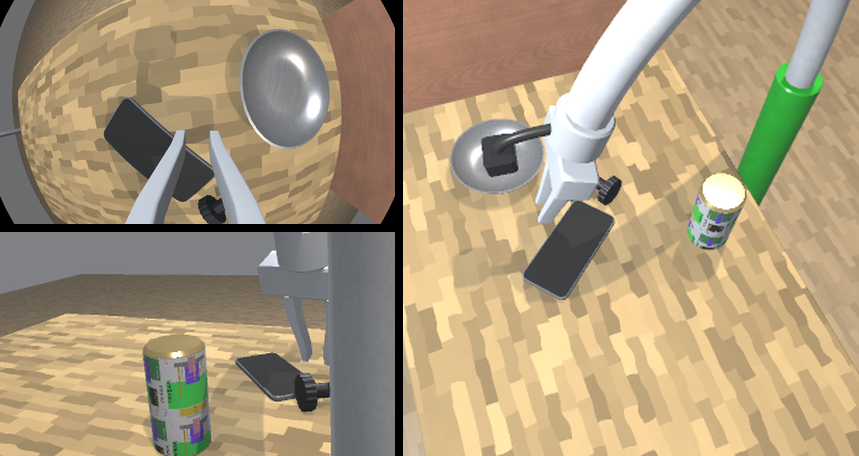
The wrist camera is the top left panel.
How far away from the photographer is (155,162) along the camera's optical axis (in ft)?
0.53

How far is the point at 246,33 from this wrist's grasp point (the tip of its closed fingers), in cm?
15.2

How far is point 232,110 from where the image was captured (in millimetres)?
162

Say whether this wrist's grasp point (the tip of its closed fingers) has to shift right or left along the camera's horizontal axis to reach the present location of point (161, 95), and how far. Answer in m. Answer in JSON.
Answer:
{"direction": "left", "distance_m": 0.045}

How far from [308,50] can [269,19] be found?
2.97 inches

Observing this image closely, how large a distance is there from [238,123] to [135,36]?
186 mm

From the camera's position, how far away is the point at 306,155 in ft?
0.54

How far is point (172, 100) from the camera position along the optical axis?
16.2 cm

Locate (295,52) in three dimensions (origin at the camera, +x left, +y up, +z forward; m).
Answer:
(-0.139, 0.084, 0.141)

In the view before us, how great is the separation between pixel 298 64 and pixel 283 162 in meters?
0.15

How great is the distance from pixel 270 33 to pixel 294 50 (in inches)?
2.08

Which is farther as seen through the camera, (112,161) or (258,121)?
(112,161)

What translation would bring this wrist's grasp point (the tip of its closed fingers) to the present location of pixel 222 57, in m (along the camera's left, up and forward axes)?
(-0.032, 0.096, 0.020)

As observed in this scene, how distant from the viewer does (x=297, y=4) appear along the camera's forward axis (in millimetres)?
144

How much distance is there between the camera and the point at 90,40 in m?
0.16

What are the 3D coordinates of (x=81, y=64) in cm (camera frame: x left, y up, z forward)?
(20.2, 8.3, 16.0)

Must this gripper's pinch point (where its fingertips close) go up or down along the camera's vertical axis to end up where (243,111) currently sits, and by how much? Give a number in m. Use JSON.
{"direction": "up", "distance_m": 0.030}

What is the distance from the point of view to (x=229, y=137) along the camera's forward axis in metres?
0.16

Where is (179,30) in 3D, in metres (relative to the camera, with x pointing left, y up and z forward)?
(0.025, 0.109, 0.155)

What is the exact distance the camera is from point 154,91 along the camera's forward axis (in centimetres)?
16.2

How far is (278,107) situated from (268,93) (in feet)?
0.08

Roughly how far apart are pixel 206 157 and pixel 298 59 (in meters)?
0.19

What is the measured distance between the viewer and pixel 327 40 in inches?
5.80
